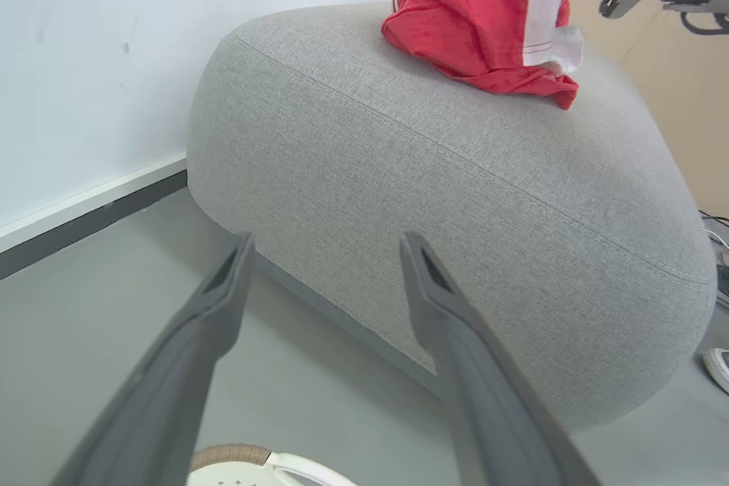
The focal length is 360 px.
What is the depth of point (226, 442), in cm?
38.2
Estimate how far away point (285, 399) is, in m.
0.432
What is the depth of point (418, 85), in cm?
32.9
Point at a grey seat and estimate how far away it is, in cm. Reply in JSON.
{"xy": [445, 170], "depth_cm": 30.2}
